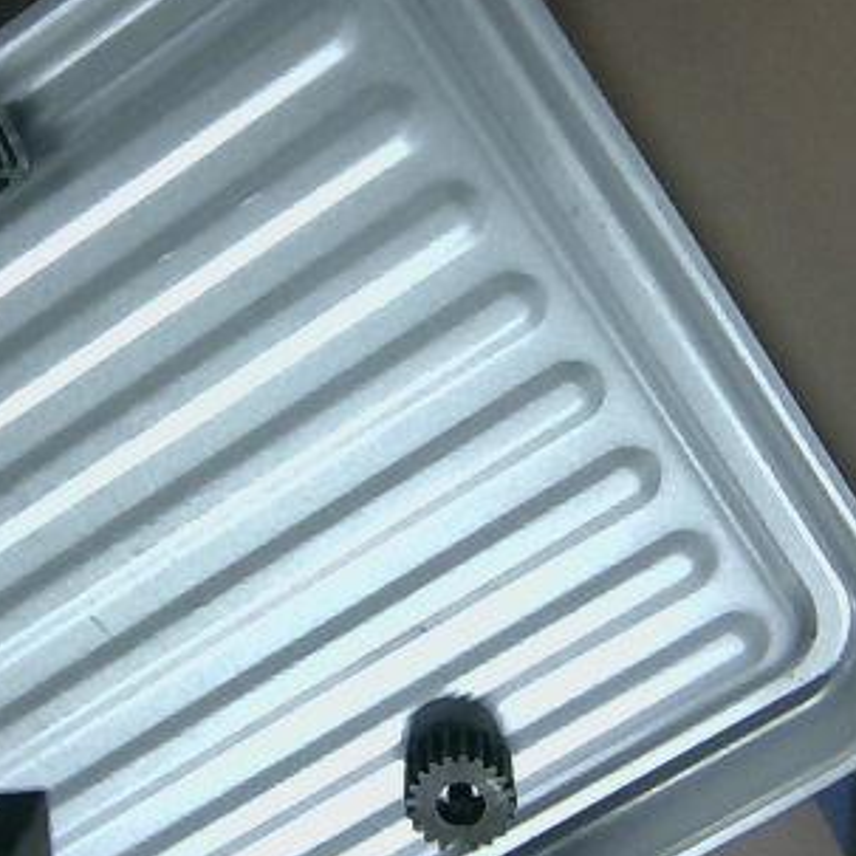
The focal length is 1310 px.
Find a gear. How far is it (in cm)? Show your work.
Position in the image: (461, 772)
Opposite edges: (460, 699), (460, 848)
Size in the image = 848 - 699 = 149 px
True size ≈ 2.8 cm
Distance from the camera = focal length * true size / size in the image = 1310 * 2.8 / 149 = 24.6 cm
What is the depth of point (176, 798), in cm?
26.5
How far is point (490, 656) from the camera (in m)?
0.256
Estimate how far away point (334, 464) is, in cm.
24.6
